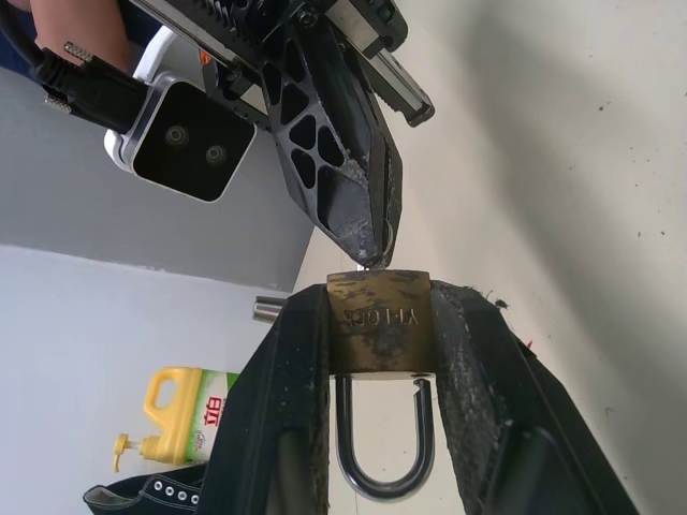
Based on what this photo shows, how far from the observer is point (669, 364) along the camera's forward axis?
119mm

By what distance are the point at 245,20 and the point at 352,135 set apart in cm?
5.2

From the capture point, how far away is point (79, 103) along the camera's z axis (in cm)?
13.9

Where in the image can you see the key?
(361, 266)

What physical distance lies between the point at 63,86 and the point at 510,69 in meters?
0.21

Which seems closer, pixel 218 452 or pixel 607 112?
pixel 218 452

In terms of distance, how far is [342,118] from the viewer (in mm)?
111

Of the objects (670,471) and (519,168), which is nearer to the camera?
(670,471)

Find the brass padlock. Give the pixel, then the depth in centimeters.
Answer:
[377,315], 9.5 centimeters

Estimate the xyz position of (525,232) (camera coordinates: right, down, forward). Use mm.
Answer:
(83, -12, 191)

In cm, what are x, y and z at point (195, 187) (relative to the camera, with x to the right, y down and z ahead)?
(-6.0, -2.9, 17.5)

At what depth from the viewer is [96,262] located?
3.048 feet

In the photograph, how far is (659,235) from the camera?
12.9cm

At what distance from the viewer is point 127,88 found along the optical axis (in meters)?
0.15

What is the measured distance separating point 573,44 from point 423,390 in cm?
16.8

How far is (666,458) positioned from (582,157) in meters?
0.11

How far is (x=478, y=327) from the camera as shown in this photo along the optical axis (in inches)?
2.86

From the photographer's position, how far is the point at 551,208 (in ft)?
0.58

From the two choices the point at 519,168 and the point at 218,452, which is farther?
the point at 519,168
